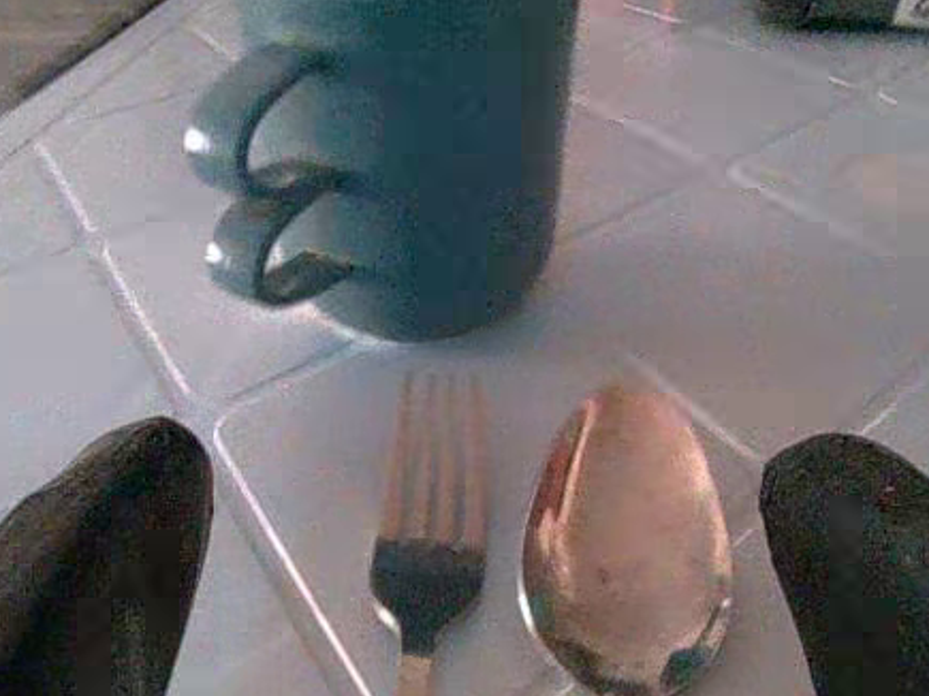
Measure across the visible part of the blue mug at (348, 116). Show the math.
Real span: about 8.0 cm
Endpoints: (199, 101), (562, 139)
Span in pixels = sqrt((562 - 199)^2 + (139 - 101)^2) = 365 px
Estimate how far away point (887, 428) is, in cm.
19.8
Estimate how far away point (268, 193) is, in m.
0.174
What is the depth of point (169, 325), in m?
0.234
